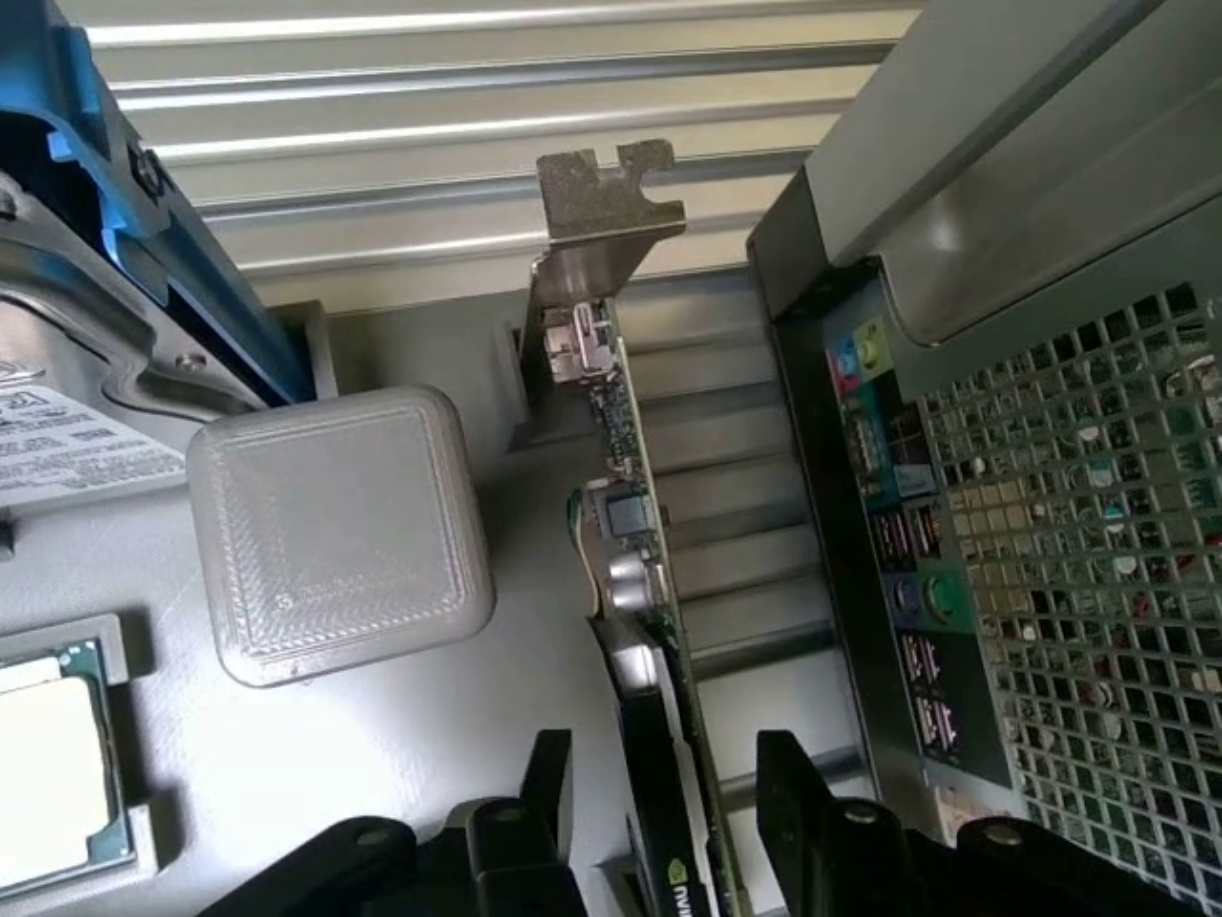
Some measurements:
[request] Suppose scene points in front of the lens get negative z values. Which object's z is the maximum of the two, the silver bracket @ (602, 211) or the processor chip @ (48, 765)?
[reply] the silver bracket
[request] Consider two statements: the processor chip @ (48, 765) is to the right of the white square block @ (344, 526), and the processor chip @ (48, 765) is to the left of the white square block @ (344, 526). Which statement holds, the second claim or the first claim?
[reply] the second claim
[request] If this photo were printed on thin paper and viewed through the back against a light, would the silver bracket @ (602, 211) appear to the right or left of the white square block @ (344, 526)?
[reply] left
[request] Would the processor chip @ (48, 765) need a longer hook than the white square block @ (344, 526) to pull it in to the camera?
[reply] yes
[request] If someone denied that the gpu @ (640, 574) is farther from the camera than the white square block @ (344, 526), would they be right or wrong?
[reply] wrong
[request] An arrow drawn on the photo from the processor chip @ (48, 765) to the gpu @ (640, 574) points which way horizontally, right or left?
[reply] right
